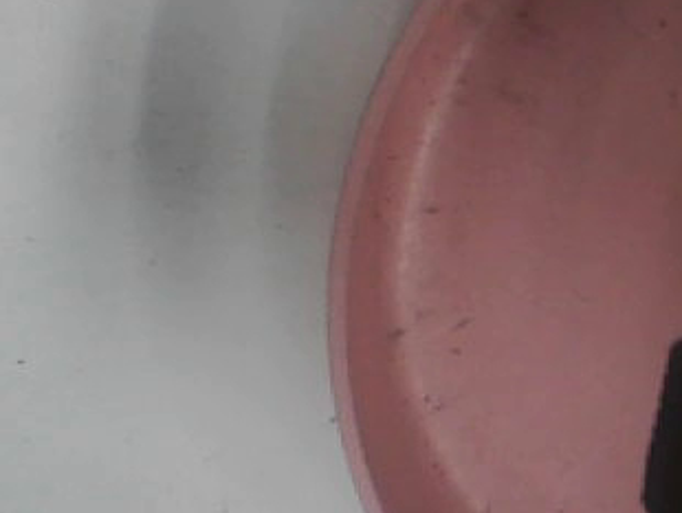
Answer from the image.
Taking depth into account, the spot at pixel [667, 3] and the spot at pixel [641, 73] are 0.5 inches apart.
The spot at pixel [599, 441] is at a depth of 9.1 inches.
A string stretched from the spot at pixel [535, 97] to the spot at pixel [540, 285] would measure 1.5 inches.
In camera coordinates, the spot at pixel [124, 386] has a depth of 8.6 inches.
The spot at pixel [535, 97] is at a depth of 8.1 inches.
